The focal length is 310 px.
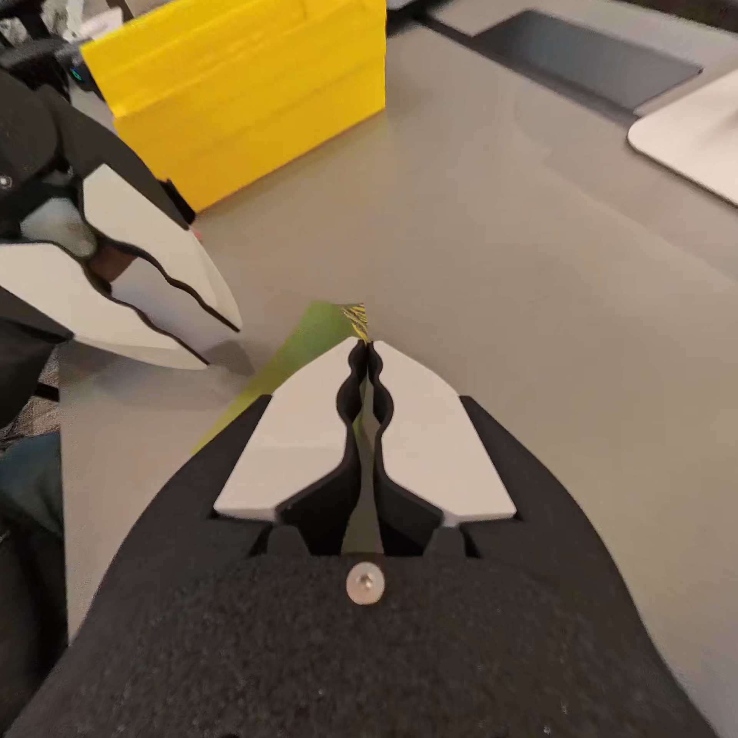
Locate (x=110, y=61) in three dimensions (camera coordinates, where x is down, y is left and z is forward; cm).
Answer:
(-35.9, 30.1, 36.1)

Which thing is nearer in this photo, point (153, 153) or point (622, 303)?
point (622, 303)

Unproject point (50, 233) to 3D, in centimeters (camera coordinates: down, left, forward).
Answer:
(-6.8, 15.9, 15.5)

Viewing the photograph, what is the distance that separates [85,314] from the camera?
142mm

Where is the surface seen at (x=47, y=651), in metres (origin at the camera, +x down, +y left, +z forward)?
(0.228, 0.259, 0.250)

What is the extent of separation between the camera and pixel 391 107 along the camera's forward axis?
0.379 m

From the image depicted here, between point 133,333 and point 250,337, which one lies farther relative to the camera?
point 250,337

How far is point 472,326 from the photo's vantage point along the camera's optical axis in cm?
23.7

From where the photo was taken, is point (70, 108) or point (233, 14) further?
point (233, 14)

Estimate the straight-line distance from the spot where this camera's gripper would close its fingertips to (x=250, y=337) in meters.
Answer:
0.162

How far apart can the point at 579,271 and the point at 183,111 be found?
0.364 meters

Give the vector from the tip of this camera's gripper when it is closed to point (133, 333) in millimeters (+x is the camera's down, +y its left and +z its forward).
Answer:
(-7, 114, 8)

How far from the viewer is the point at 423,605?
1.84 inches

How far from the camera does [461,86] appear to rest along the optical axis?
0.374 metres

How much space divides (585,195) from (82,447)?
0.473 meters

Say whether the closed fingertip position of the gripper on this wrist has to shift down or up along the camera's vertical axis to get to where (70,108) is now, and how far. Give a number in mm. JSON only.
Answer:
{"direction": "up", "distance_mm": 105}

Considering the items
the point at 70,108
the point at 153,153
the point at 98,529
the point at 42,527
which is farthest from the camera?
the point at 42,527

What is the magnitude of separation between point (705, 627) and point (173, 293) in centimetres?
43.6

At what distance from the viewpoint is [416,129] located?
1.156ft

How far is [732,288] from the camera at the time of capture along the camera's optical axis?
215 millimetres

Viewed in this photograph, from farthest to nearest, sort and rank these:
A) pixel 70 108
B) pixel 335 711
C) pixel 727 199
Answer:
pixel 727 199, pixel 70 108, pixel 335 711

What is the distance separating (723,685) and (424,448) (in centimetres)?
20.0

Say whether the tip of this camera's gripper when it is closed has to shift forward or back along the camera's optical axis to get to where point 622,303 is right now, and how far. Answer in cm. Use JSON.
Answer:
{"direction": "forward", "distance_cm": 8.1}

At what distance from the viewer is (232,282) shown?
30.0cm

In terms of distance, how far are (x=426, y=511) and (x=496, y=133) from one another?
400 millimetres

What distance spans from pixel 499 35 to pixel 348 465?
1.963ft

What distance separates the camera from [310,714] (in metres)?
0.037
